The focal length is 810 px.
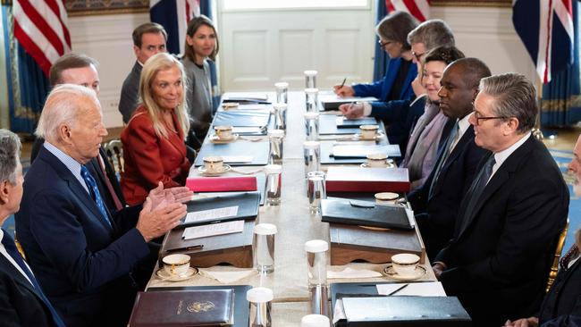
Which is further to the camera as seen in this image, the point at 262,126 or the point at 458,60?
the point at 262,126

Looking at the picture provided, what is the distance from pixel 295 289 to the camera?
2.72 metres

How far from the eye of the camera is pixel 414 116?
5.23 m

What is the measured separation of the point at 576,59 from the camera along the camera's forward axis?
7.89 m

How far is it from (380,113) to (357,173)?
1.76m

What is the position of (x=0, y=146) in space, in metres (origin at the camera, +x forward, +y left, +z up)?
(2.40, 0.86, 0.05)

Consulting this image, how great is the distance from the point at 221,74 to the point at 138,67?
144 inches

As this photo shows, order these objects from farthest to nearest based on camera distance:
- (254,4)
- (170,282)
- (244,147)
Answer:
1. (254,4)
2. (244,147)
3. (170,282)

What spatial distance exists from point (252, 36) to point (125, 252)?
644 centimetres

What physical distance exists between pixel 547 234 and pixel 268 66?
6.53m

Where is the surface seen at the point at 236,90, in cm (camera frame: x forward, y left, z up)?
(938, 63, 85)

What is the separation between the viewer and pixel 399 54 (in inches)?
229

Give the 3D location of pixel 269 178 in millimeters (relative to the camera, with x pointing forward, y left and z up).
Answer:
(3611, 94, -66)

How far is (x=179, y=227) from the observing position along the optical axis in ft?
10.4

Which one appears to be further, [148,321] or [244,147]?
[244,147]

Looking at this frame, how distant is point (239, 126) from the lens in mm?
5195

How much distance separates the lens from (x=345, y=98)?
6.05 m

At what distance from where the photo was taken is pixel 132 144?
4383 millimetres

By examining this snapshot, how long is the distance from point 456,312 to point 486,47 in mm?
6488

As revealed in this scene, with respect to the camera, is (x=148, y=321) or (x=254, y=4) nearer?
(x=148, y=321)

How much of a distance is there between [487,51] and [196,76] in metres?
3.67

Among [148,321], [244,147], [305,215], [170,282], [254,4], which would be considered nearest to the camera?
[148,321]

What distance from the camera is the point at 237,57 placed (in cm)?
927
